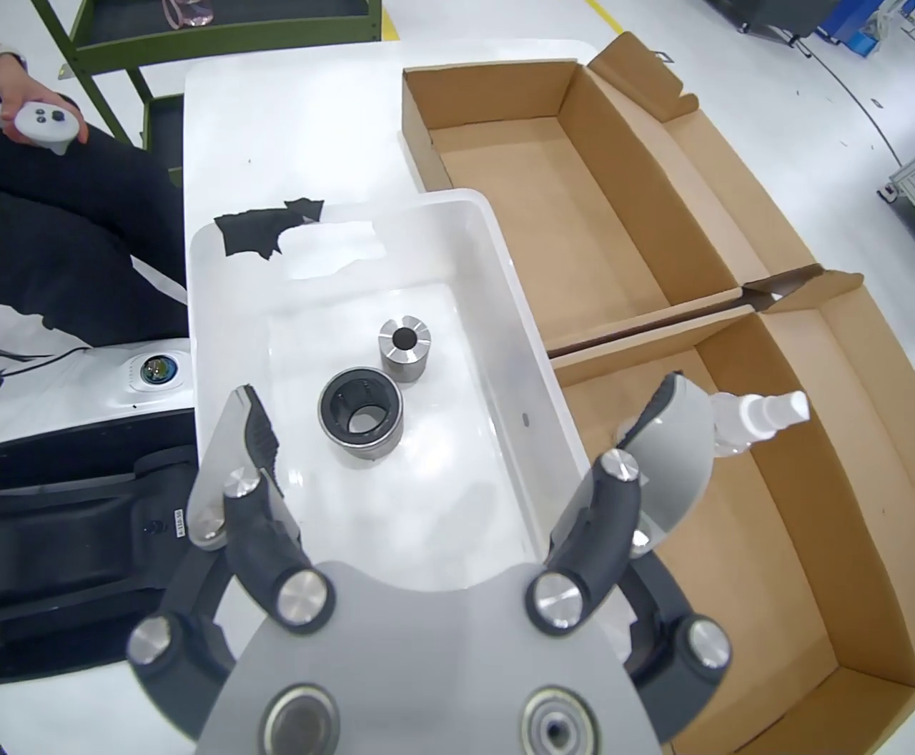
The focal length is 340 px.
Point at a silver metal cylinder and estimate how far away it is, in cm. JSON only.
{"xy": [404, 339], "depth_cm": 24.9}
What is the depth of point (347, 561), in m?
0.24
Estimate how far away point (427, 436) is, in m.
0.27
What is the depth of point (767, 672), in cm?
22.8
